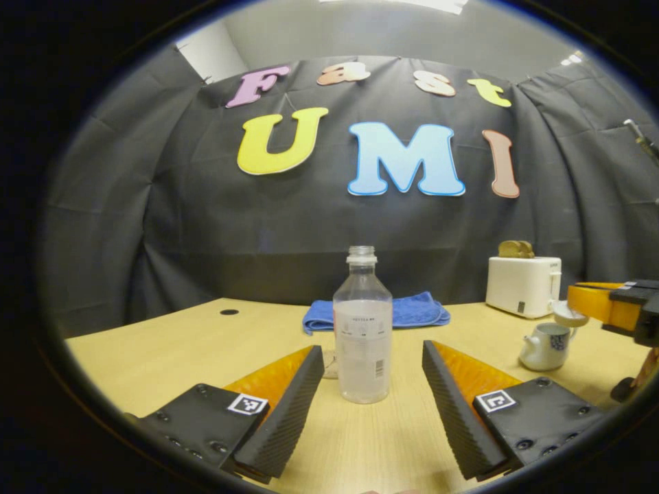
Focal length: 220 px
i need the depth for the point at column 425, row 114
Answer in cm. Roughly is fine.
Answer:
Approx. 65 cm
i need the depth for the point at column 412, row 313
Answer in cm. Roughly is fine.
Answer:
Approx. 49 cm
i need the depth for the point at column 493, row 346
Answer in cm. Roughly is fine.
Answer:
Approx. 28 cm
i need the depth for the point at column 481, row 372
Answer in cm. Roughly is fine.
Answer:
Approx. 8 cm
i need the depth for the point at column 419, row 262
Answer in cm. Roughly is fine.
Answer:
Approx. 64 cm
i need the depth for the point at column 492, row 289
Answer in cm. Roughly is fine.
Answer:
Approx. 52 cm
